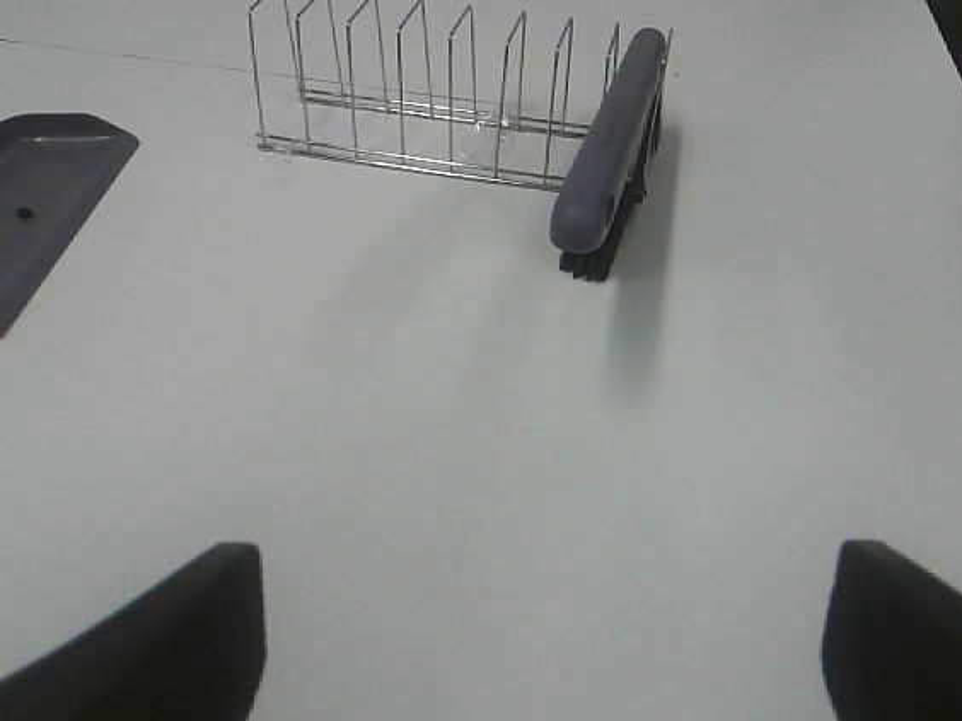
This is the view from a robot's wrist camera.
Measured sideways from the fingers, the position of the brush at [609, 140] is 4.5 centimetres to the right.
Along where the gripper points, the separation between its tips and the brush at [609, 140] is 40.5 centimetres.
